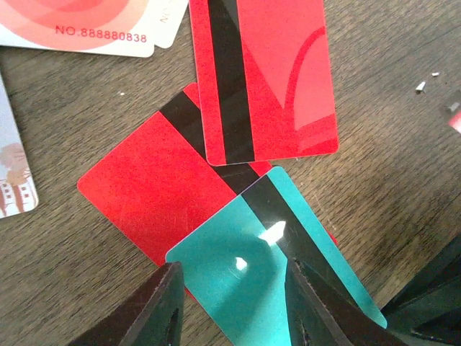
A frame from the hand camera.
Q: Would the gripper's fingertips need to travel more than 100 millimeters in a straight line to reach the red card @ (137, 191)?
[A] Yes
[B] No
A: [B]
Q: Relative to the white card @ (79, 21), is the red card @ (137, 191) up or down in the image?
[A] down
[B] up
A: [A]
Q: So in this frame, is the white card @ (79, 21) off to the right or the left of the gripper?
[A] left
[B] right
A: [A]
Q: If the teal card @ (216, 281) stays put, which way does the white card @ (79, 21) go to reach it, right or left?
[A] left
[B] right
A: [B]
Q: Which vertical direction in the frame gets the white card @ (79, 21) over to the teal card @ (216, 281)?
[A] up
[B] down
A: [B]
